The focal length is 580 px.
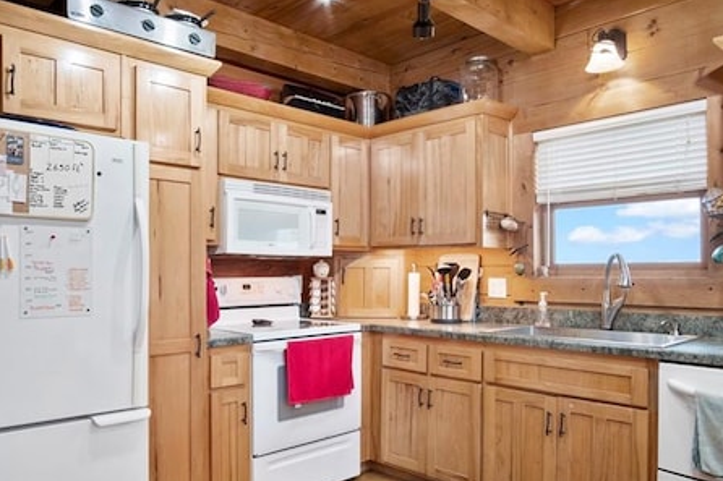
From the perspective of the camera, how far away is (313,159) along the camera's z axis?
344 centimetres

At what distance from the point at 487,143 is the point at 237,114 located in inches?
54.5

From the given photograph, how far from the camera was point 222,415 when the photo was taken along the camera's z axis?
103 inches

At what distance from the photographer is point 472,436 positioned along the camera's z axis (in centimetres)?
286

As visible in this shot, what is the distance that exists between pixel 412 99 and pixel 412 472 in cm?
219

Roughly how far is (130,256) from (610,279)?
234cm

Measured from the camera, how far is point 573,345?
2530 mm

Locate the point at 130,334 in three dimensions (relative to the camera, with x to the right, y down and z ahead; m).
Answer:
(-0.86, 0.35, 2.08)

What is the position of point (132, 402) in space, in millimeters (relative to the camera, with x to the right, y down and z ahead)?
(-856, 605, 2087)

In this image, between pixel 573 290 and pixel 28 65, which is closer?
pixel 28 65

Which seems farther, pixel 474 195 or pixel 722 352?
pixel 474 195

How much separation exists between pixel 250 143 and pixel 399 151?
97 centimetres

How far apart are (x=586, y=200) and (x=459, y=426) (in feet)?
4.59

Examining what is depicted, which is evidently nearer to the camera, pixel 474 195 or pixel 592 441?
pixel 592 441

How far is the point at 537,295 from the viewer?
332 centimetres

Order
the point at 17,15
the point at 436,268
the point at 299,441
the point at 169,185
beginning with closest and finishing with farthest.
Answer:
the point at 17,15 → the point at 169,185 → the point at 299,441 → the point at 436,268

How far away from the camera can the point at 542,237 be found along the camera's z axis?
134 inches

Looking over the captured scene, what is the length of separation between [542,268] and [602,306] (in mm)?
408

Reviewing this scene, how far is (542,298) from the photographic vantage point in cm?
325

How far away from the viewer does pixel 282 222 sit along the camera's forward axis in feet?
10.6

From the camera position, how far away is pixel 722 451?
2120 millimetres

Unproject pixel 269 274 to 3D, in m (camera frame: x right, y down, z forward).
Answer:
(-0.57, 0.21, 3.53)

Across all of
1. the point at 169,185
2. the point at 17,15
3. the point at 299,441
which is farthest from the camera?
the point at 299,441
